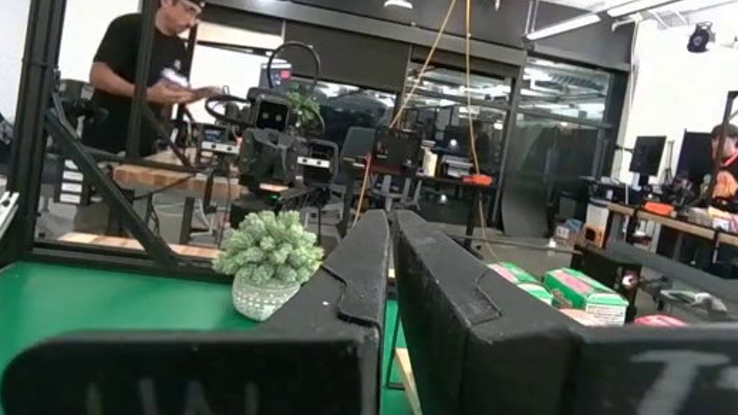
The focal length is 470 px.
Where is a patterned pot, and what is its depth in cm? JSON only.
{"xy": [260, 300], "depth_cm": 59.6}
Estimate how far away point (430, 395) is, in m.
0.08
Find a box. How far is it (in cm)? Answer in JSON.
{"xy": [579, 293], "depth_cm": 39.5}
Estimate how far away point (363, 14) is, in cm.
459.9
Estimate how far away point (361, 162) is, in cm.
431.5
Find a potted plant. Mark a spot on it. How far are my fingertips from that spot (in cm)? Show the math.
Where the fingertips would meet: pixel (400, 238), depth: about 10.9 cm
Potted plant: pixel (269, 257), depth: about 58.9 cm
Ahead = object depth - fingertip depth = 58.9 - 10.9 = 48.0 cm
Right of the fingertips: about -11.9 cm
Down from the fingertips: about 10.7 cm
Straight-line distance = sqrt(ahead^2 + right^2 + down^2) = sqrt(48.0^2 + (-11.9)^2 + 10.7^2) = 50.6 cm
